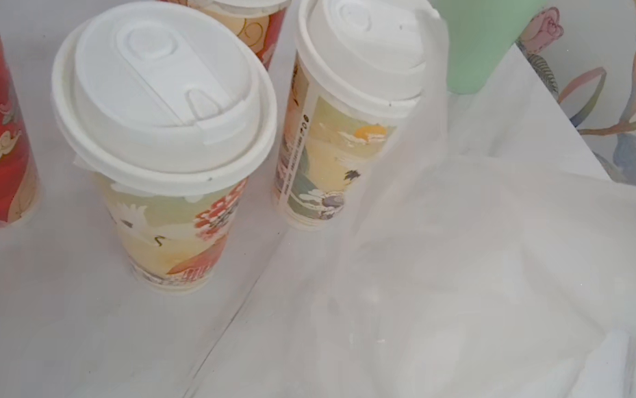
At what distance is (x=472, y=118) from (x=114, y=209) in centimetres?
39.9

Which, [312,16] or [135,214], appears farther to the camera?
[312,16]

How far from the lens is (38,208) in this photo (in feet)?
1.153

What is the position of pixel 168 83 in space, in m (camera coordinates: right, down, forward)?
(-0.059, -0.043, 0.208)

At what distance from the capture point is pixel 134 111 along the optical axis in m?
0.198

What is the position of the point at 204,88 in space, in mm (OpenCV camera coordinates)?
(-46, -42, 212)

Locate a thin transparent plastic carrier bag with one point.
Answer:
[447,298]

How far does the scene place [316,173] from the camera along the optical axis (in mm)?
323

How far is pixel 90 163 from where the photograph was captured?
20.1 cm

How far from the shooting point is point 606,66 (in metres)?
0.582

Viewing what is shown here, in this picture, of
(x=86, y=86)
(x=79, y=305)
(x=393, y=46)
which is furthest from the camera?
(x=79, y=305)

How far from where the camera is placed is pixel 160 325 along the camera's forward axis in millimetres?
331

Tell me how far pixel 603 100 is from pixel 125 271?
1.978 ft

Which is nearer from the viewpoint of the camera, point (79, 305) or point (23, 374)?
point (23, 374)

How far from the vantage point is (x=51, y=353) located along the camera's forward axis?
308mm

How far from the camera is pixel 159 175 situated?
0.198 m

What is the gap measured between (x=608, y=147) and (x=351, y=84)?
520 millimetres

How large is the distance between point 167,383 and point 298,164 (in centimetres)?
16.3
